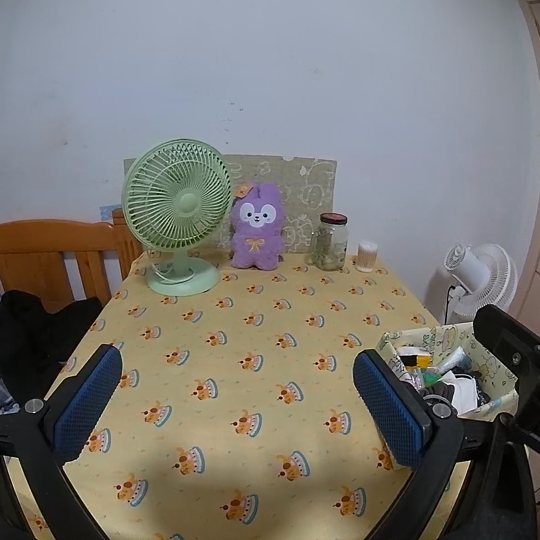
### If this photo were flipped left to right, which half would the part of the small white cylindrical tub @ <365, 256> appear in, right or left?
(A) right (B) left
(B) left

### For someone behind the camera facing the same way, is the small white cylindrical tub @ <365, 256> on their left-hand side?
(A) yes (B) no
(B) no

